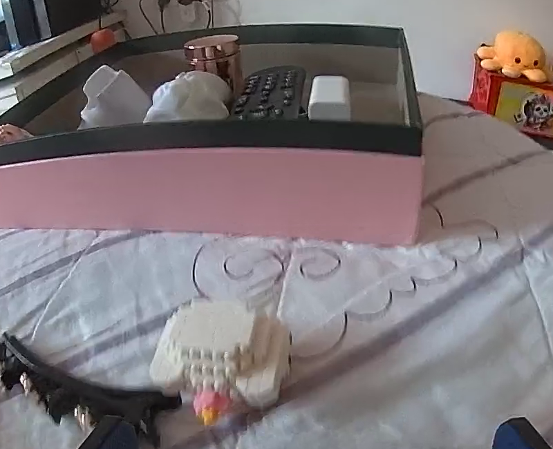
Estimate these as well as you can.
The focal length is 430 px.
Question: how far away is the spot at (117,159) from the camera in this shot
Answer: Approximately 193 mm

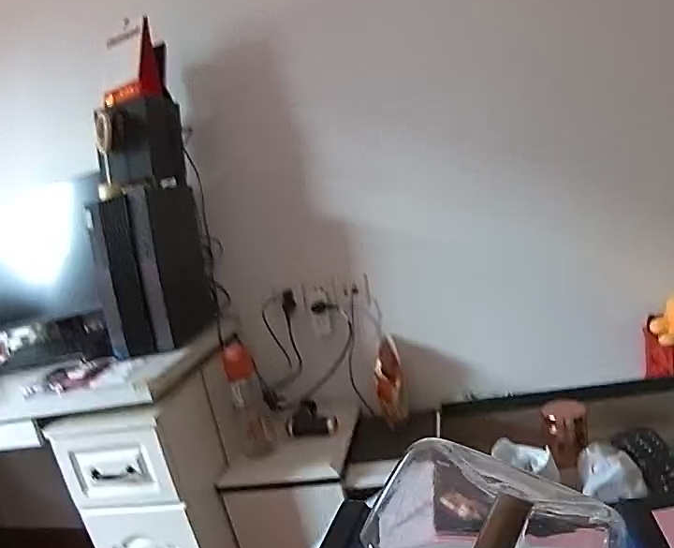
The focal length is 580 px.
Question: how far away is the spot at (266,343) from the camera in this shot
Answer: Approximately 1551 mm

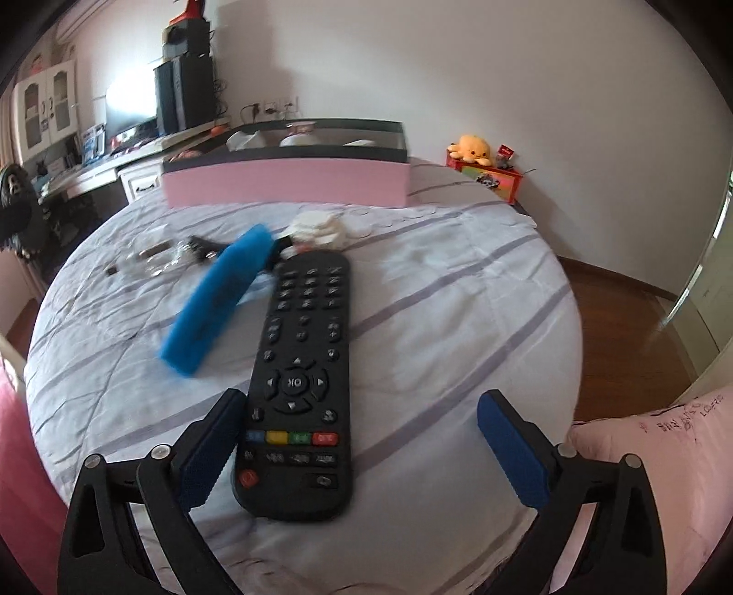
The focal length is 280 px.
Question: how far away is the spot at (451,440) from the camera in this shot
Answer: Approximately 103 mm

